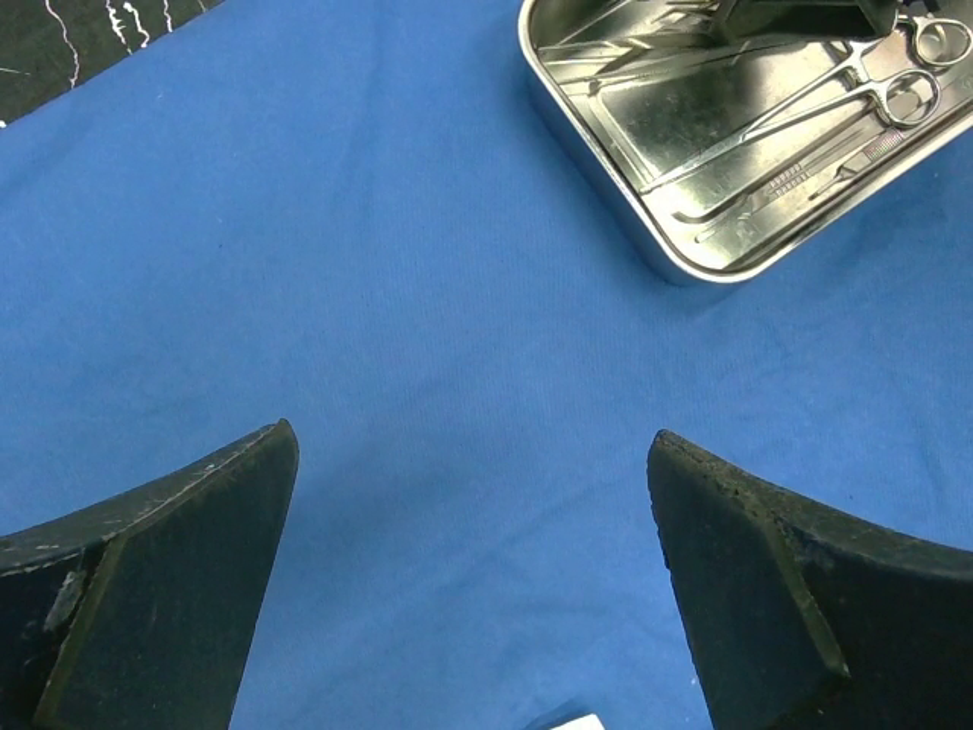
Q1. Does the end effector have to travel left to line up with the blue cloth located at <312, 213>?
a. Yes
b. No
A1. a

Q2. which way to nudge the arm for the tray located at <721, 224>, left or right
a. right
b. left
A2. a

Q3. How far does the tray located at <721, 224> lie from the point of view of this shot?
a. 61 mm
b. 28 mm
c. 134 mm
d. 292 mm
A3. d

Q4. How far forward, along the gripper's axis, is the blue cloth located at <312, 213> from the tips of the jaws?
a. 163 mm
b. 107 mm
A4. a

